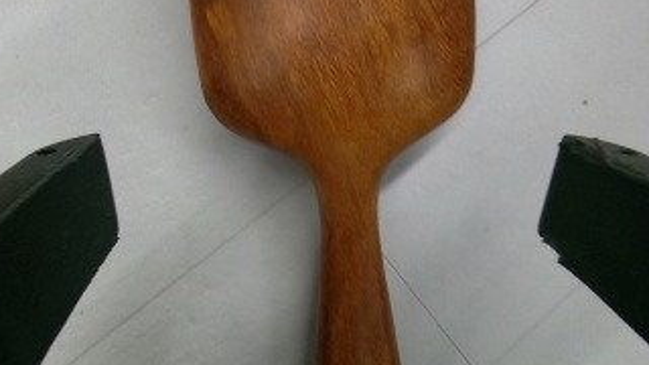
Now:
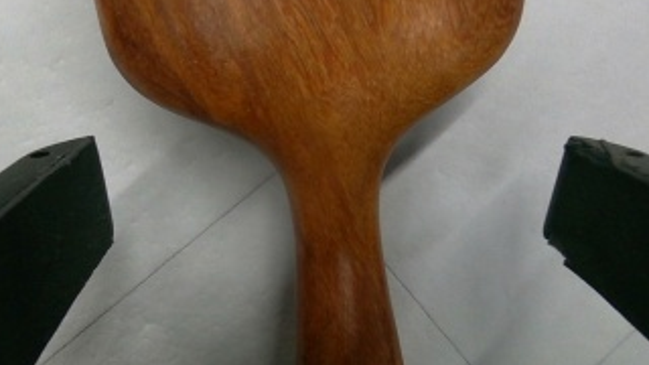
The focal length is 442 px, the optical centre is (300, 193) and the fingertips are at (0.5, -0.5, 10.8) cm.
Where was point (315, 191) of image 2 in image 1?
[337, 192]
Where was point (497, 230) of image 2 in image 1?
[463, 230]
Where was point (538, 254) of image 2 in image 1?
[500, 249]
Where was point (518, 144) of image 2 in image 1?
[476, 168]
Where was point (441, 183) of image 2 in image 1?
[421, 194]
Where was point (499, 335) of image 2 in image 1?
[463, 306]
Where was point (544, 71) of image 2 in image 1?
[495, 116]
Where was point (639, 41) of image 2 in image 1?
[562, 97]
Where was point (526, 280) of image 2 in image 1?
[482, 267]
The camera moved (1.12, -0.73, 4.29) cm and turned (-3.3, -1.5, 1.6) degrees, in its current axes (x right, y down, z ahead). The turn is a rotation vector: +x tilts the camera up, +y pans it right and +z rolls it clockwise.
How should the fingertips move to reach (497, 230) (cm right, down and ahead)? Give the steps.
In image 1: (463, 230)
Lens distortion: small
With the camera's turn undone = (463, 230) rotated by (3.3, 1.5, -1.6) degrees = (476, 200)
Shift in y = 200 - 230 = -30 px
Pixels from centre = 200 - 193 = 7 px
Depth = (focal length * move down - pixels from centre * move ahead) / shift = (442 * (-0.73) - 7 * 4.29) / (-30) = (-322.66 - 30.03) / (-30) = -352.69 / (-30) = 11.8 cm
Right of the camera = (x - centre x) * depth / focal length = (497 - 300) * 11.8 / 442 = 5.3 cm
Down from the camera = (y - centre y) * depth / focal length = (230 - 193) * 11.8 / 442 = 1.0 cm
Offset = (right, down, depth) - fingertips = (5.3, 1.0, 11.8) - (0.5, -0.5, 10.8) = (4.8, 1.5, 1.0) cm
Between the fingers? maybe
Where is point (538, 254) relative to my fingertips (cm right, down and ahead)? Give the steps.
In image 1: (500, 249)
Lens distortion: small
With the camera's turn undone = (500, 249) rotated by (3.3, 1.5, -1.6) degrees = (514, 218)
Shift in y = 218 - 254 = -36 px
Pixels from centre = 218 - 193 = 25 px
Depth = (focal length * move down - pixels from centre * move ahead) / shift = (442 * (-0.73) - 25 * 4.29) / (-36) = (-322.66 - 107.25) / (-36) = -429.91 / (-36) = 11.9 cm
Right of the camera = (x - centre x) * depth / focal length = (538 - 300) * 11.9 / 442 = 6.4 cm
Down from the camera = (y - centre y) * depth / focal length = (254 - 193) * 11.9 / 442 = 1.6 cm
Offset = (right, down, depth) - fingertips = (6.4, 1.6, 11.9) - (0.5, -0.5, 10.8) = (5.9, 2.1, 1.1) cm
Between the fingers? no
